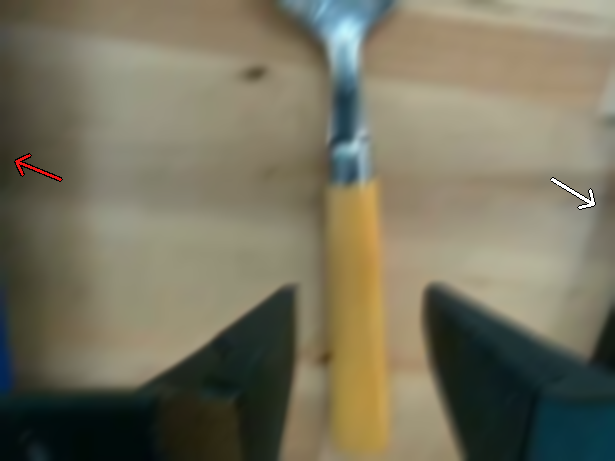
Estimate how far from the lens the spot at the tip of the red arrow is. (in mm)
113 millimeters
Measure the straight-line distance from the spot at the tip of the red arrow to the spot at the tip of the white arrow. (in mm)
165 millimeters
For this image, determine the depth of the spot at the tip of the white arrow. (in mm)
121 millimeters
